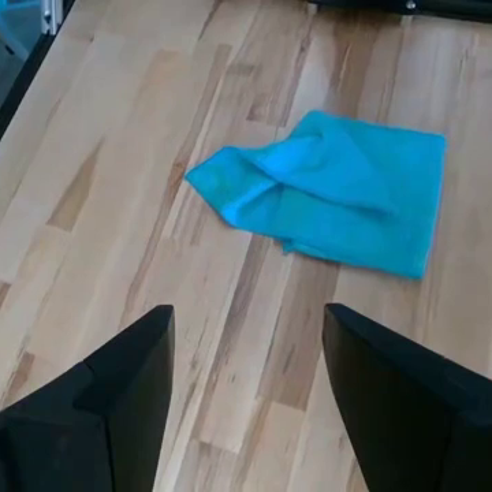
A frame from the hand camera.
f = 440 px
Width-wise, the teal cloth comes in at 143mm.
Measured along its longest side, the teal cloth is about 231mm.
